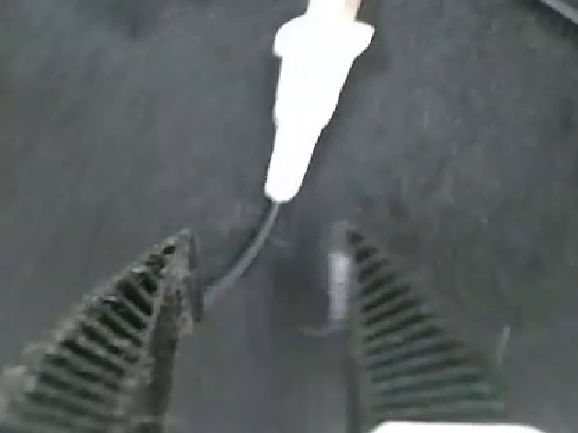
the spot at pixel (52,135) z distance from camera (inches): 5.7
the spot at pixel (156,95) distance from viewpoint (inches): 5.6
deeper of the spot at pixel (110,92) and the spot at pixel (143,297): spot at pixel (110,92)
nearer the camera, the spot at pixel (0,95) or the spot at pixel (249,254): spot at pixel (0,95)
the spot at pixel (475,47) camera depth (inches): 5.6
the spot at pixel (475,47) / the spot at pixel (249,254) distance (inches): 2.9
